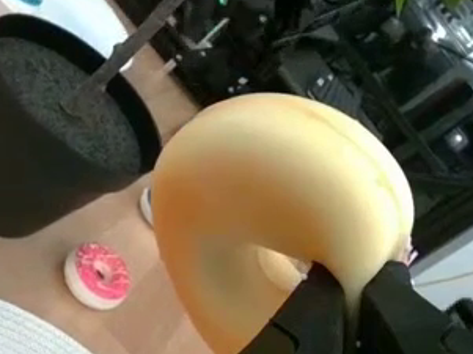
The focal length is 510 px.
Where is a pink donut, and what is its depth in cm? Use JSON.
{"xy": [96, 274], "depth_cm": 35.3}
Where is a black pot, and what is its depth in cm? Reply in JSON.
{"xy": [13, 180], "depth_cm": 28.9}
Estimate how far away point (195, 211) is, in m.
0.116
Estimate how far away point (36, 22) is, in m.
0.321
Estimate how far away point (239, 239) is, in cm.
11.3
